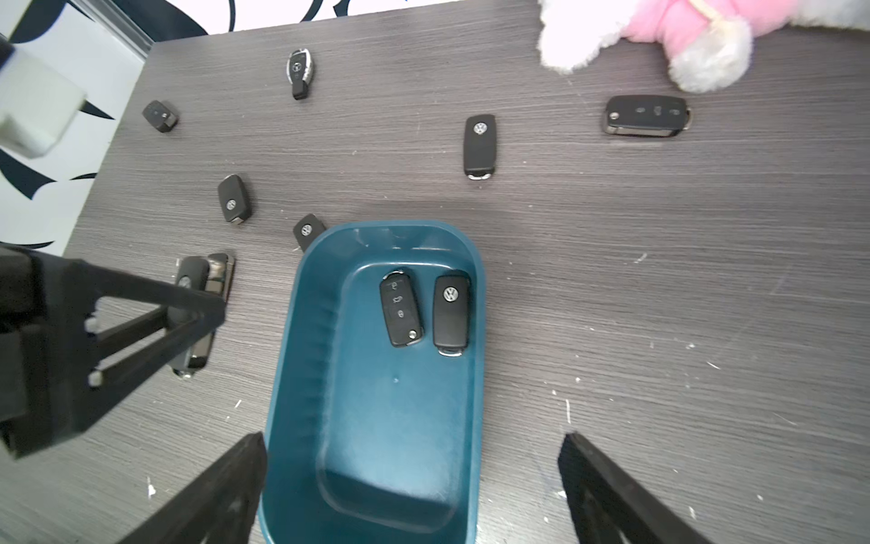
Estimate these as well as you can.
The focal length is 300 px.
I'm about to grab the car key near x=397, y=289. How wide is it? I'd estimate 33 mm.
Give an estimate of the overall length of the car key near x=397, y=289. I'd say 66 mm.
